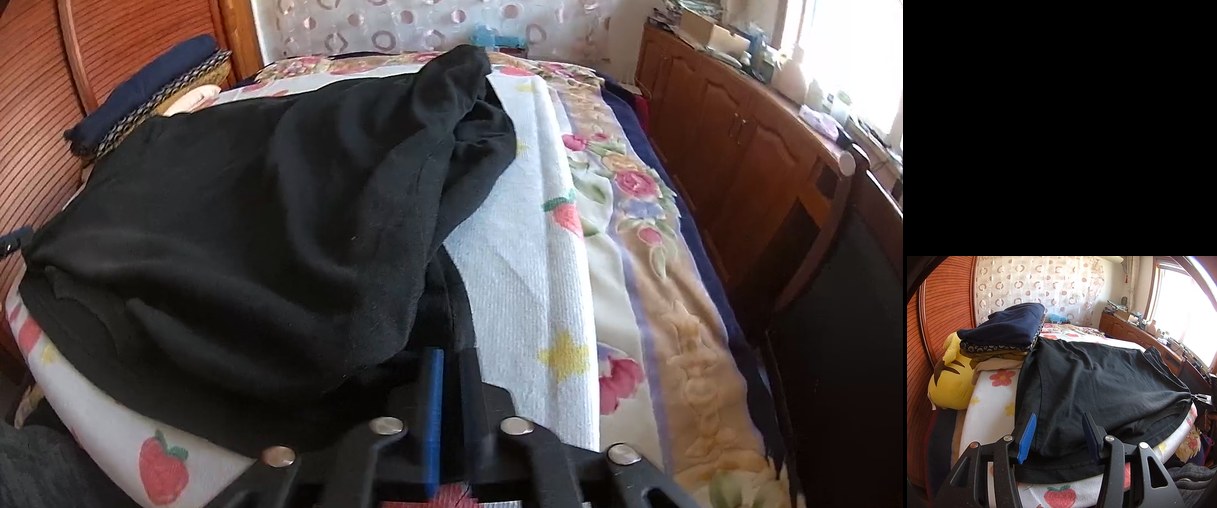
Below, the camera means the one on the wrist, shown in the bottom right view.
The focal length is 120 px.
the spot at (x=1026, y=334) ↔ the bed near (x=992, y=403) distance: 5 inches
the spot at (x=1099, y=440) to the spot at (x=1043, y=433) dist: 3 inches
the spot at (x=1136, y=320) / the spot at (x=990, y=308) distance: 94 inches
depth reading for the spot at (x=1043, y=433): 5 inches
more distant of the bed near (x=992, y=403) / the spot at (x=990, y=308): the spot at (x=990, y=308)
